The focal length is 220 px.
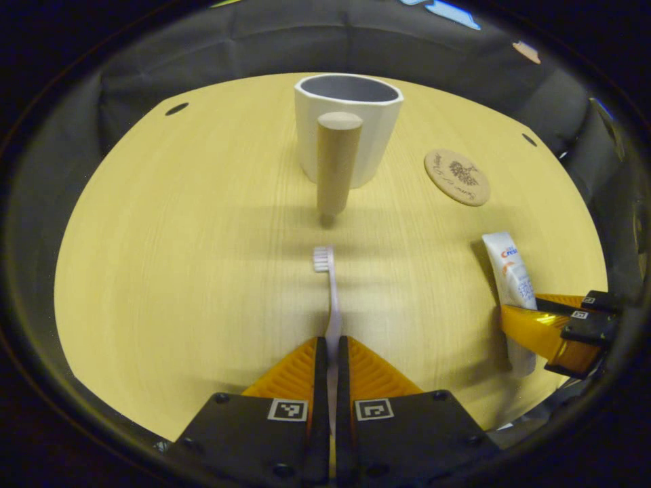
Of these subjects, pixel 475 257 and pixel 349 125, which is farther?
pixel 475 257

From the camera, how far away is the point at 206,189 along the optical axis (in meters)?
0.196

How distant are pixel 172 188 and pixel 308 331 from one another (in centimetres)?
22.6

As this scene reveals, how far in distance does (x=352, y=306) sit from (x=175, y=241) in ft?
0.567

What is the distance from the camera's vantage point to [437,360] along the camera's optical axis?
140mm

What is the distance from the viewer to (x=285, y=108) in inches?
10.41

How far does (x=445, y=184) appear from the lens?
0.208 metres

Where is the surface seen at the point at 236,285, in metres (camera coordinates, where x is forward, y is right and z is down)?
(0.158, -0.070, 0.036)

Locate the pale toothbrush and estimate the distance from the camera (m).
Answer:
(335, 324), 0.144 m

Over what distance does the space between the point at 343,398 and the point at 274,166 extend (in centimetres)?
22.6

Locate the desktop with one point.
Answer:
[183,257]

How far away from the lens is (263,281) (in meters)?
0.161

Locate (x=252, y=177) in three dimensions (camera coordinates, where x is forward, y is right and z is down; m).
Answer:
(0.203, -0.074, -0.078)

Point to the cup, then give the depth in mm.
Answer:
(347, 132), 88 mm

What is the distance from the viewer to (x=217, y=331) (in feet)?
0.463

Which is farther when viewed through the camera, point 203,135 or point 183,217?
point 203,135

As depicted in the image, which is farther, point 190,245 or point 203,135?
point 203,135

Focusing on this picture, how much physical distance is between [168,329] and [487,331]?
29.3 cm

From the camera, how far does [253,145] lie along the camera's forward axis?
0.739 ft

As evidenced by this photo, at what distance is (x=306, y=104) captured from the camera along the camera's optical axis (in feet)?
0.389
